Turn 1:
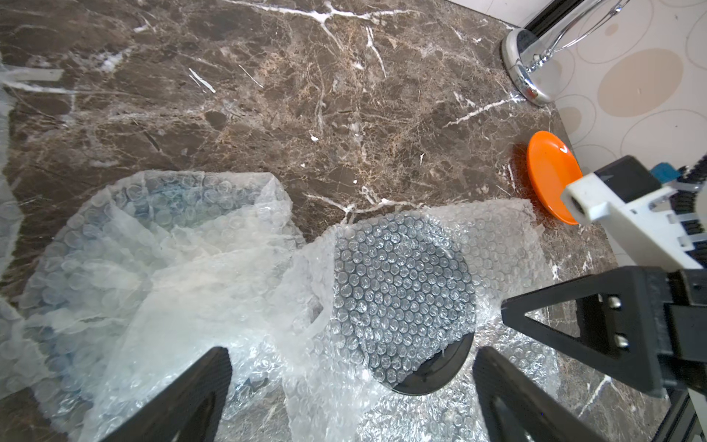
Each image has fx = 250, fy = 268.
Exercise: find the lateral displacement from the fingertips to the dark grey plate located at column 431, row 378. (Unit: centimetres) right: 7.0 cm
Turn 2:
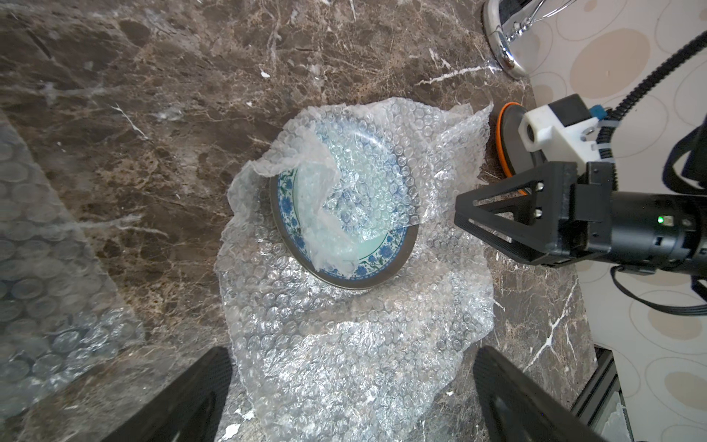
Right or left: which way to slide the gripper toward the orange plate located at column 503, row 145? right
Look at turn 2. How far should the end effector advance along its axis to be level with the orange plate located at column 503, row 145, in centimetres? about 30.3 cm
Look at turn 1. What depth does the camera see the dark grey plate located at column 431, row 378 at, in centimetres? about 21.3 cm
